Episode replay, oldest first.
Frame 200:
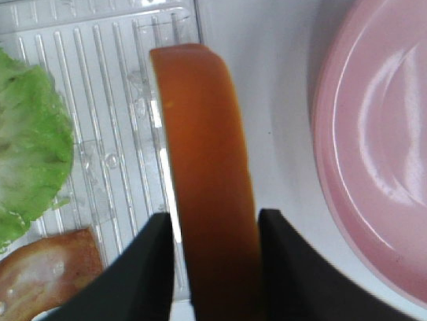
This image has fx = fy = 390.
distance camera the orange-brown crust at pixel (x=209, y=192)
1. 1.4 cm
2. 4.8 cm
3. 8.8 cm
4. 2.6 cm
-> 3
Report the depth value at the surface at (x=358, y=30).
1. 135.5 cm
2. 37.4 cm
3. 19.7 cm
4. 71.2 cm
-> 3
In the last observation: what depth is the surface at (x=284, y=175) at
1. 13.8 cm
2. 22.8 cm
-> 2
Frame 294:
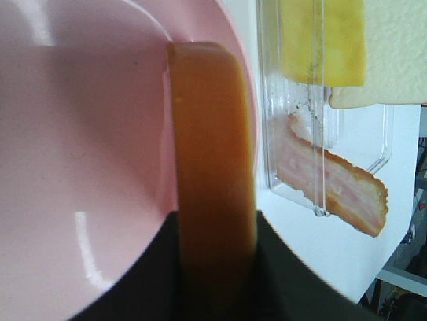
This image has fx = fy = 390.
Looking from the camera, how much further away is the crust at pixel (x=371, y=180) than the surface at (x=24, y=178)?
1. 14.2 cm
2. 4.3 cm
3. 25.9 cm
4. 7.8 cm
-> 4
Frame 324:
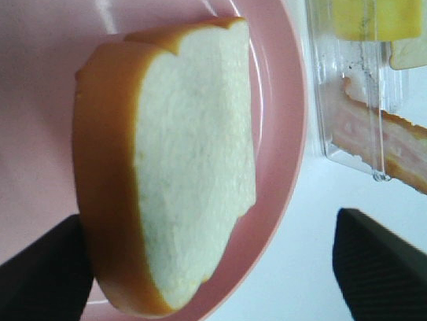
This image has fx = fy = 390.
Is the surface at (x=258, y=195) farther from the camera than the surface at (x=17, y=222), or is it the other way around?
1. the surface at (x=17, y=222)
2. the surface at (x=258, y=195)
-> 2
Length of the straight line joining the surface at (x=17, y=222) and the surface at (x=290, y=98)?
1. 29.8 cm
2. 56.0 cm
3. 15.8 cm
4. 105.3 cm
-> 3
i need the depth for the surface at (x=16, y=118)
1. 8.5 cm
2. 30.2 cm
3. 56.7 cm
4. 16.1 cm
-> 4
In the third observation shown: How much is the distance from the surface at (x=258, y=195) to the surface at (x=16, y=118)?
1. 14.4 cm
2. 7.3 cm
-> 1
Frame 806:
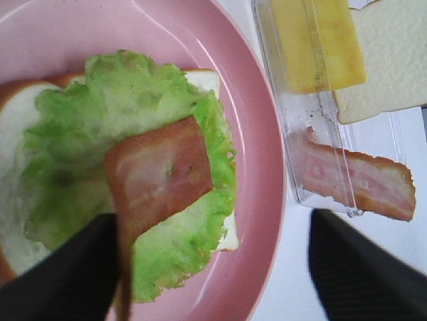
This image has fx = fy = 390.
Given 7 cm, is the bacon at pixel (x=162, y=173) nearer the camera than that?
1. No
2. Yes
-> 1
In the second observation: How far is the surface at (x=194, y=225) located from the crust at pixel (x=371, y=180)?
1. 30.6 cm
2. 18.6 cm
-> 2
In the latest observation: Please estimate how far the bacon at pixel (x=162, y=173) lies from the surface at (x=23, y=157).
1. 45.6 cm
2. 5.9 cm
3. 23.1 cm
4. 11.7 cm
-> 2
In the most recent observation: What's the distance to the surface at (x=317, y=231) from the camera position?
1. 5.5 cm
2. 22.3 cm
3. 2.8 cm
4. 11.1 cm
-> 4
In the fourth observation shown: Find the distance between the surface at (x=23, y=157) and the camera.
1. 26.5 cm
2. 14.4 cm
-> 2
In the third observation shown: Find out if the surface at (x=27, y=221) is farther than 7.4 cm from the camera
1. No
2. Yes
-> 2
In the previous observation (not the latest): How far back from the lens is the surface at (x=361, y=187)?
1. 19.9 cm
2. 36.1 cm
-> 2
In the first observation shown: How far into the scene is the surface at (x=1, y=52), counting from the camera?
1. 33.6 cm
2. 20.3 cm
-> 2
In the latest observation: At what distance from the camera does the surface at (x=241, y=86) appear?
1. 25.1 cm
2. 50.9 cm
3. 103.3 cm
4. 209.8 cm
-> 1
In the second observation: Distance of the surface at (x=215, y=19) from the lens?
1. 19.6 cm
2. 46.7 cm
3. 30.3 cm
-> 1
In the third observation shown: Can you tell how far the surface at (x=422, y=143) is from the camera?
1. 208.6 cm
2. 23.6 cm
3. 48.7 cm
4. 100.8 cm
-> 2
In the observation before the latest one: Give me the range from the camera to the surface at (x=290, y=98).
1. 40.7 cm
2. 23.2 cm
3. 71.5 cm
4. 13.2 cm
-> 2
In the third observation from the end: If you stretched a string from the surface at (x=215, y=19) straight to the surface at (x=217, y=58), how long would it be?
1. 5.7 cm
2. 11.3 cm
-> 2
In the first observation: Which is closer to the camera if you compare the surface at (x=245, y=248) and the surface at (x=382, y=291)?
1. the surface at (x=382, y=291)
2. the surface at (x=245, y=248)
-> 2
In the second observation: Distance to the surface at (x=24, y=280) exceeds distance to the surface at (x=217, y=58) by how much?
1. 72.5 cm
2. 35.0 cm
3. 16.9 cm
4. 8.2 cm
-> 4
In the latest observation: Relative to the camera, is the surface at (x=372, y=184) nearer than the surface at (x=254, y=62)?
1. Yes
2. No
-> 2
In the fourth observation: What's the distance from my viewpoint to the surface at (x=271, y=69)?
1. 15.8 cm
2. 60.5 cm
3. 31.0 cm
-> 3
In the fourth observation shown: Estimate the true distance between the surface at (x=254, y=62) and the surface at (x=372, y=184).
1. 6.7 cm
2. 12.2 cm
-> 2
